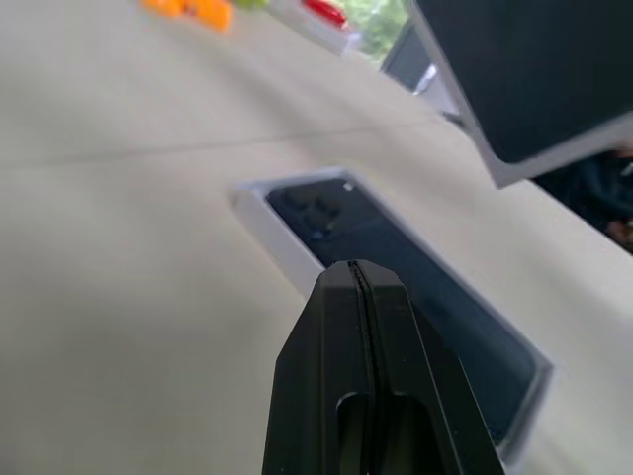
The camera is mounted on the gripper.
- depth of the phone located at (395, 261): 21.0 cm
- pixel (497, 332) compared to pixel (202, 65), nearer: Pixel (497, 332)
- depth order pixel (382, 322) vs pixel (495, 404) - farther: Pixel (495, 404)
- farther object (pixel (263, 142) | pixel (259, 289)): Pixel (263, 142)
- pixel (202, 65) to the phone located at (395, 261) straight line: 23.3 cm
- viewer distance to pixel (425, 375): 6.1 cm
